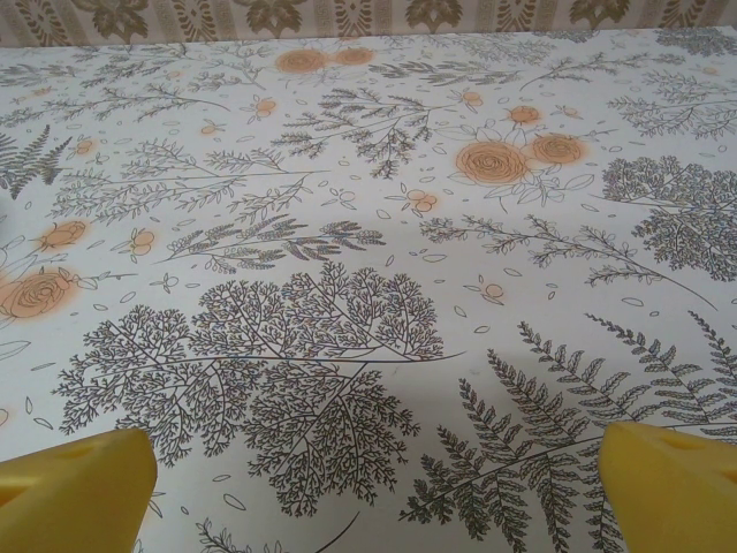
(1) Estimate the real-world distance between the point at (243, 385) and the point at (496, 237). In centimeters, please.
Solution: About 13.5 cm.
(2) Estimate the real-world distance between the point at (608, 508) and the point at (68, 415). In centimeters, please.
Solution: About 19.6 cm.
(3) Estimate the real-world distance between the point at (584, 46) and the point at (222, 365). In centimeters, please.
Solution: About 34.9 cm.
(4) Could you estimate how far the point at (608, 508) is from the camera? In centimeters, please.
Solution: I'd say 14.3 cm.
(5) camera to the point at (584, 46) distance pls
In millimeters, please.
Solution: Depth: 343 mm.
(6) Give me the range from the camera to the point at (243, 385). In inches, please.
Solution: The point at (243, 385) sits about 6.9 in away.
